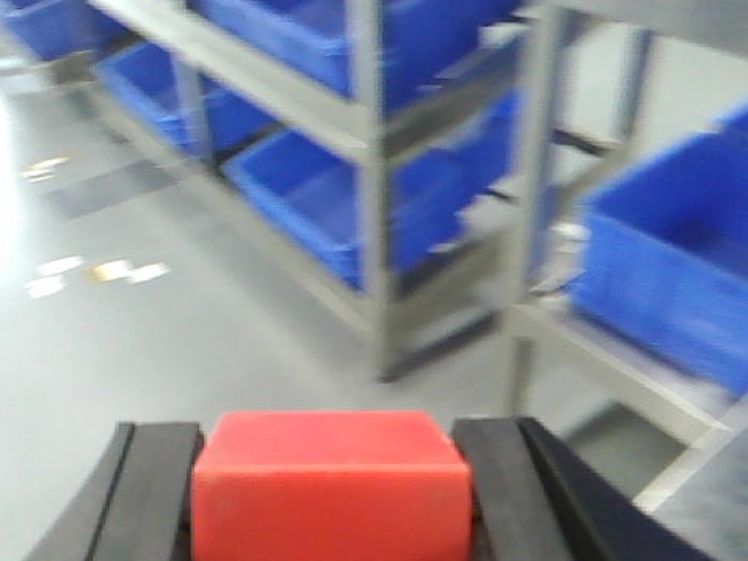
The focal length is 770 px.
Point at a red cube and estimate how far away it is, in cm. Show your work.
Position in the image: (331, 519)
Opposite edges: (193, 538), (469, 538)
Size in pixels = 469 - 193 = 276 px
Actual size ≈ 3.3 cm
Distance from the camera = focal length * actual size / size in pixels = 770 * 3.3 / 276 = 9.2 cm
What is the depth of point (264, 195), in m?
1.57
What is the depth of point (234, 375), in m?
1.56
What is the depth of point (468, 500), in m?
0.09
